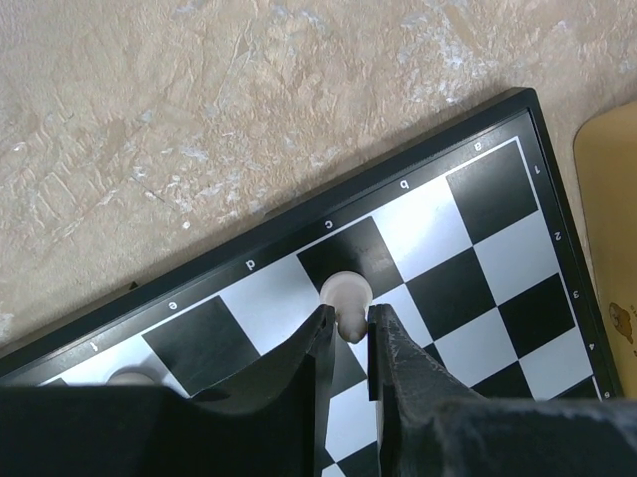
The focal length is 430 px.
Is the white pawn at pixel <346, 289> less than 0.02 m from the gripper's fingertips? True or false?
true
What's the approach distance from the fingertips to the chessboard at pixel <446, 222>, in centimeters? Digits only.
3.8
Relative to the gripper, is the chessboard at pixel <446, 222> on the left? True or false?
false
